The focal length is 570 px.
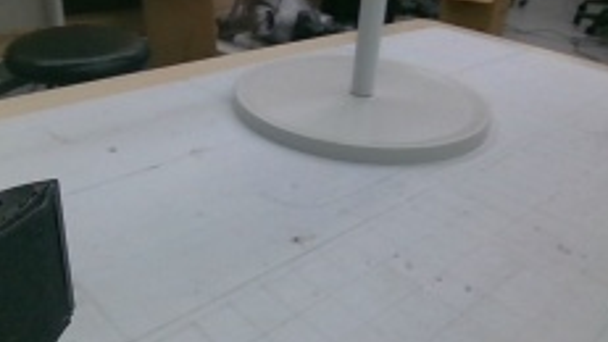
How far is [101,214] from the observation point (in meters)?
0.310

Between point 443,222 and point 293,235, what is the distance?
8.9cm

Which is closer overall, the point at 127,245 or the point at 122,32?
the point at 127,245

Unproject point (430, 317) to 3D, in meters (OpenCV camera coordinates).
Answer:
(0.057, 0.066, 0.259)

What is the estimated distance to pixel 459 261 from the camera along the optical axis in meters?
0.300

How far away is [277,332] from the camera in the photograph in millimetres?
242

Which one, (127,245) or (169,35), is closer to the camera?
(127,245)

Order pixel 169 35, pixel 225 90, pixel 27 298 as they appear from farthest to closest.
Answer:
1. pixel 169 35
2. pixel 225 90
3. pixel 27 298

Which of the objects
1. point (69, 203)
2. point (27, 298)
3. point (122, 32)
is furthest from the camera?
point (122, 32)

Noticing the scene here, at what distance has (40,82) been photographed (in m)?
1.155

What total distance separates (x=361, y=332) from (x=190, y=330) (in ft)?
0.239

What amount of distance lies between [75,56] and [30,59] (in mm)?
88

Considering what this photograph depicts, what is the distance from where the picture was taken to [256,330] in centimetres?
24.2

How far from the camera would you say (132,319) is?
0.794 ft

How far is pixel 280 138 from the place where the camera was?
407mm

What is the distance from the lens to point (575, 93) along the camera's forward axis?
0.561 m

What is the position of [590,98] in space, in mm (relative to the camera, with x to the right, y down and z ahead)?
(271, -68, 549)

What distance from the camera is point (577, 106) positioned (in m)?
0.526

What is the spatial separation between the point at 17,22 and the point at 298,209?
188.3 centimetres

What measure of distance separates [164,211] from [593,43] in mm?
3637

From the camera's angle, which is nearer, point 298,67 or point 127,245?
point 127,245

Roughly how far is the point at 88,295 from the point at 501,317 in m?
0.187

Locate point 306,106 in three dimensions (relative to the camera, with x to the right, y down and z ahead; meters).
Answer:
(0.002, -0.050, 0.447)
